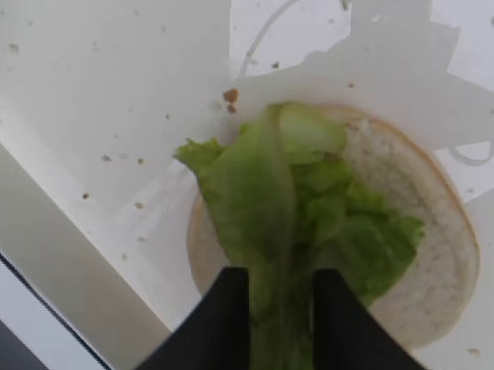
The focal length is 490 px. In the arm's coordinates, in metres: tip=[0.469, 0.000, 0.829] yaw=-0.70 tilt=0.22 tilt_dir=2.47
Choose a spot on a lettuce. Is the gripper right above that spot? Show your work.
Lettuce: pixel (295, 232)
Spot straight below the gripper: (287, 291)
Offset right in the picture ≈ 0.000 m
Offset up in the picture ≈ 0.013 m
Picture right, in the arm's axes = (cos(yaw), sin(yaw)) = (cos(-0.70), sin(-0.70)) = (0.765, -0.644)
Picture up, in the arm's axes = (-sin(yaw), cos(yaw)) = (0.644, 0.765)
Move = offset right × picture right + offset up × picture up = 0.000 × (0.765, -0.644) + 0.013 × (0.644, 0.765) = (0.008, 0.010) m
Goal = tip + move = (0.469, 0.000) + (0.008, 0.010) = (0.477, 0.010) m
Distance to move = √(0.008² + 0.010²) = 0.013 m
Lined up (within 0.02 m)? 0.013 < 0.02, so yes
